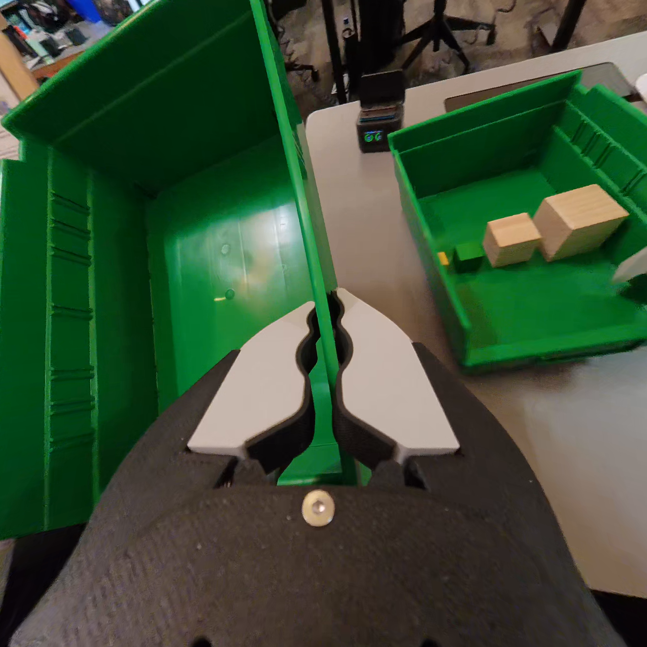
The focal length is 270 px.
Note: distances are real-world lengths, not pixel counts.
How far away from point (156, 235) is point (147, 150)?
7.5cm

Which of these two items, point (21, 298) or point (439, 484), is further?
point (21, 298)

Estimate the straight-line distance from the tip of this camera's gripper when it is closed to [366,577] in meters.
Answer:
0.11

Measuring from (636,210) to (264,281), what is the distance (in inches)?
14.33

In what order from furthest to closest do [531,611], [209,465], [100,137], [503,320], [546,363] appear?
1. [503,320]
2. [546,363]
3. [100,137]
4. [209,465]
5. [531,611]

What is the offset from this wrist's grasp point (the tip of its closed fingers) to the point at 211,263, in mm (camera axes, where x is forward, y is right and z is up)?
(109, -103, 46)

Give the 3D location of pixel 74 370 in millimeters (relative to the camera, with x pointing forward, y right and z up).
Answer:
(200, -183, -35)

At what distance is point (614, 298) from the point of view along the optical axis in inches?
10.93

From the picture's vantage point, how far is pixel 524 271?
314mm

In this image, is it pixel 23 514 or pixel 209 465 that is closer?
pixel 209 465

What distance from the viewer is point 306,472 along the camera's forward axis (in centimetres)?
17.2

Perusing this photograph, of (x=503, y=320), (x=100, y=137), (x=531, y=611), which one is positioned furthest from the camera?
(x=503, y=320)

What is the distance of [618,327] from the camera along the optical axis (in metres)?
0.22

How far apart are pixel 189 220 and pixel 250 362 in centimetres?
24.1

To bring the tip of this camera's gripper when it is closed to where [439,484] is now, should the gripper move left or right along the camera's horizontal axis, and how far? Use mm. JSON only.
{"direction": "right", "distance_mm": 25}

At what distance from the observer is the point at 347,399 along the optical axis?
0.08 meters

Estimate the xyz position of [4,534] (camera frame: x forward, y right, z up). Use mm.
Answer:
(150, -177, -117)

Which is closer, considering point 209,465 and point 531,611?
point 531,611

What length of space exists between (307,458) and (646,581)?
278 millimetres

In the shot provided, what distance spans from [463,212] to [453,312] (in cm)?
21.7

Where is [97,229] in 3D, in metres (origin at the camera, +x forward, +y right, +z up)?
(0.240, -0.200, 0.083)

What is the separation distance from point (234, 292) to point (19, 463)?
17.1 centimetres

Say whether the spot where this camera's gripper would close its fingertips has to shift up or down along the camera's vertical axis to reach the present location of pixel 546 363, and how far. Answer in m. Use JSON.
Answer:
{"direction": "down", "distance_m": 0.049}

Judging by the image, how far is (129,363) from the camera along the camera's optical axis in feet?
0.77

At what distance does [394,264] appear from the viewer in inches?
14.96

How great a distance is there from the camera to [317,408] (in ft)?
0.64

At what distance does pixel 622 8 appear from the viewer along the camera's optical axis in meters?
1.57
